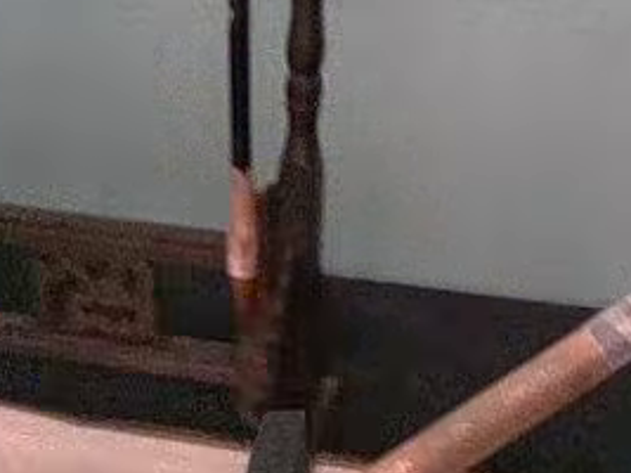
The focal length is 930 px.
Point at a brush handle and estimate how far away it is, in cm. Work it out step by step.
Pixel: (504, 415)
Endpoints: (536, 356), (568, 405)
Size in the image = sqrt((568 - 536)^2 + (405 - 356)^2) = 59 px
Actual size ≈ 1.4 cm
Depth = focal length * actual size / size in the image = 930 * 1.4 / 59 = 22.1 cm
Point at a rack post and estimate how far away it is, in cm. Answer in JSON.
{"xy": [310, 5], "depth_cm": 29.1}
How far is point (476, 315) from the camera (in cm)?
48.9
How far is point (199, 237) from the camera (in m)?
0.322
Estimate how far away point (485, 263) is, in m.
0.511
